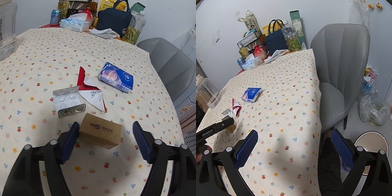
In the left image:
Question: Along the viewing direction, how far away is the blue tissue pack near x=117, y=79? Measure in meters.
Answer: Its depth is about 0.190 m.

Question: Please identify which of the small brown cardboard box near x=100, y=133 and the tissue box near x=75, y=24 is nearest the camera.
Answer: The small brown cardboard box is closer.

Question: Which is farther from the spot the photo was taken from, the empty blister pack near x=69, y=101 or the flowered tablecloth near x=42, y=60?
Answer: That's the flowered tablecloth.

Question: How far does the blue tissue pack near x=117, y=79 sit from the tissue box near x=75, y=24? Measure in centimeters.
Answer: Somewhere around 39.5 cm.

